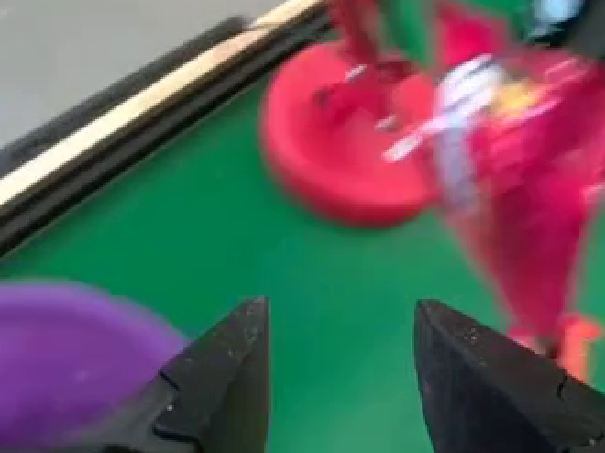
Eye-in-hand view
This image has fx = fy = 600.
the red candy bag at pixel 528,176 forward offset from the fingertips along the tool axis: 1in
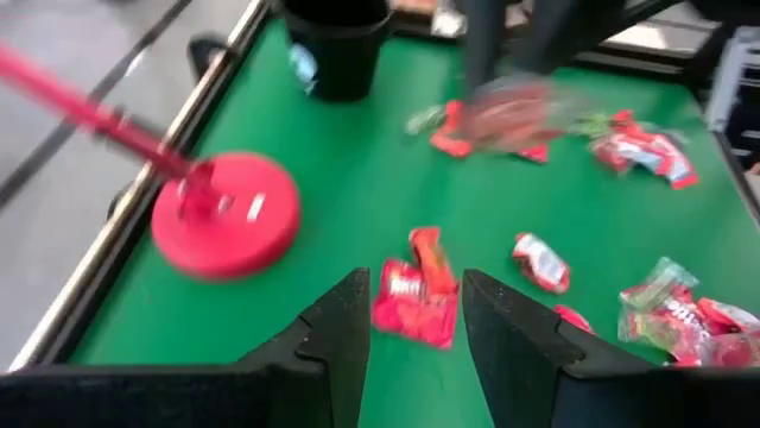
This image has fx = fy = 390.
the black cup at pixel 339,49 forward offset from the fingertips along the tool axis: 16in
